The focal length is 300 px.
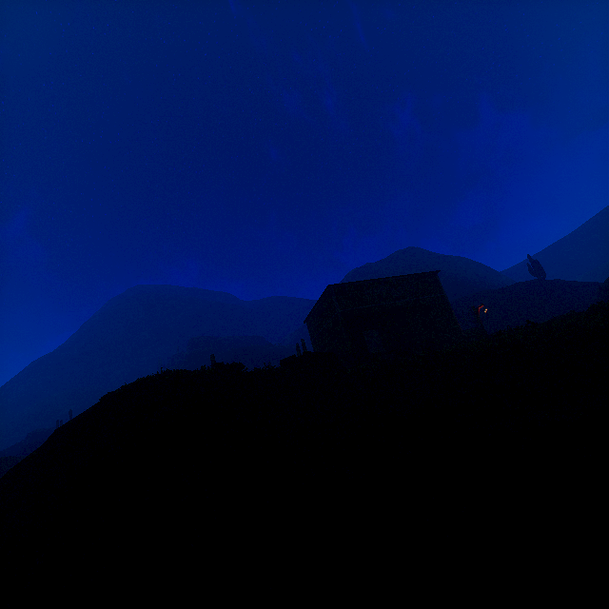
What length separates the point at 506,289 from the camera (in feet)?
129

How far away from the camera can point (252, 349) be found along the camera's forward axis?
5422cm

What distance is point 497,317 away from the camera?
3672cm

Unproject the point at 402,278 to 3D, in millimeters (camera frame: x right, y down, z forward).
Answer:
(8243, -2190, 25484)

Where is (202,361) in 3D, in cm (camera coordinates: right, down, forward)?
(-1834, 1015, 5459)

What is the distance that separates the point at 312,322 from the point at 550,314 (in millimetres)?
27417

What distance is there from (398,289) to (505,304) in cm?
2103

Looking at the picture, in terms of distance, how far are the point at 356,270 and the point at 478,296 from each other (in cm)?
3907

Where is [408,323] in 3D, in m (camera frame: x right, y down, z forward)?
(8.17, 1.45, 23.88)

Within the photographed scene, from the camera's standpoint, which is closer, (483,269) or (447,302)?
(447,302)

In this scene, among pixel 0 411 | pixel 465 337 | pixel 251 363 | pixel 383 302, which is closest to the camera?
pixel 465 337

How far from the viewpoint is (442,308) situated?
2519cm

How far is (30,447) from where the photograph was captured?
3831cm

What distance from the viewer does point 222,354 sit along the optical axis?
5488 cm

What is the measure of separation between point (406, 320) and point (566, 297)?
2587 cm

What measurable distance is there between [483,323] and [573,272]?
214 ft

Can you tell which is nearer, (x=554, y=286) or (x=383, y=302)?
(x=383, y=302)

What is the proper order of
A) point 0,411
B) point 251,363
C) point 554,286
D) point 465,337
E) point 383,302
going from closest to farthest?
point 465,337 < point 383,302 < point 554,286 < point 251,363 < point 0,411

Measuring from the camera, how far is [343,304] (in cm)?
2317

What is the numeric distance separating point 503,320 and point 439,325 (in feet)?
57.1

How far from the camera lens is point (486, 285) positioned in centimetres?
5250

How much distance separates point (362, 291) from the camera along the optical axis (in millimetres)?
24016

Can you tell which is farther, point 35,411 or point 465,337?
point 35,411
